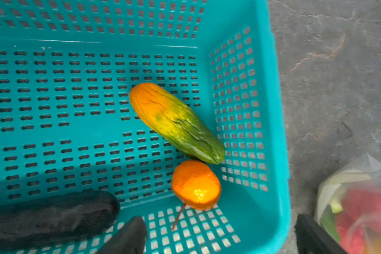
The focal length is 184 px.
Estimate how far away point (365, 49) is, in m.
0.421
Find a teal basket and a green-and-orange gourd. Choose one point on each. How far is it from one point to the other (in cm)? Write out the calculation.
Teal basket: pixel (277, 131), depth ≈ 18.3 cm
Green-and-orange gourd: pixel (176, 122), depth ≈ 20.2 cm
Gap across the image ≈ 10.6 cm
Depth gap = 20.2 - 18.3 = 1.9 cm
Total distance = √(gap across the image² + depth gap²) = √(10.6² + 1.9²) = 10.8 cm
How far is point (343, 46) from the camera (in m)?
0.390
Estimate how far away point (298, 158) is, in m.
0.329
